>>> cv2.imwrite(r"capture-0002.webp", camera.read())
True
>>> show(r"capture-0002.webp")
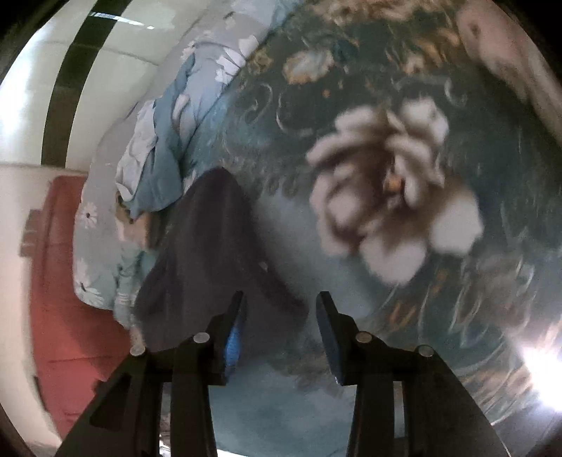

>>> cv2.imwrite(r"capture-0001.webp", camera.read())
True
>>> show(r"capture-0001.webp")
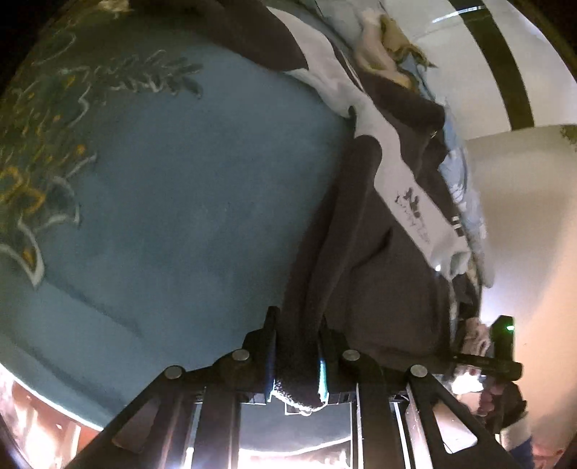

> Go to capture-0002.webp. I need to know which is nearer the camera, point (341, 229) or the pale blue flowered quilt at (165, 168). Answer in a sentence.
It's point (341, 229).
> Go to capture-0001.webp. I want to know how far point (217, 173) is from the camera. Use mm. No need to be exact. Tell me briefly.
Approximately 142 millimetres.
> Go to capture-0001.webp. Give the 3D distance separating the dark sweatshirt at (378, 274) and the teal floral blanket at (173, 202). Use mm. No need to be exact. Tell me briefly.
190 millimetres
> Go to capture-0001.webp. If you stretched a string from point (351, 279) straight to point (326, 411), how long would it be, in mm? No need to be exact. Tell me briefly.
Straight line: 140 millimetres.
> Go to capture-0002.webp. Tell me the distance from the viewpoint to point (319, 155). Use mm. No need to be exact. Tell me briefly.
198 millimetres.
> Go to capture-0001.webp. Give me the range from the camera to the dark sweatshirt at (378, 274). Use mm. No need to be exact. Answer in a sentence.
It's roughly 205 millimetres from the lens.
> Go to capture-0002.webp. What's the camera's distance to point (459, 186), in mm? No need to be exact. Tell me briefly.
Somewhere near 113 millimetres.
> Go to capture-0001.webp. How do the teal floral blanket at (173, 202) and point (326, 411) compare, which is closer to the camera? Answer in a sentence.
The teal floral blanket at (173, 202) is nearer the lens.
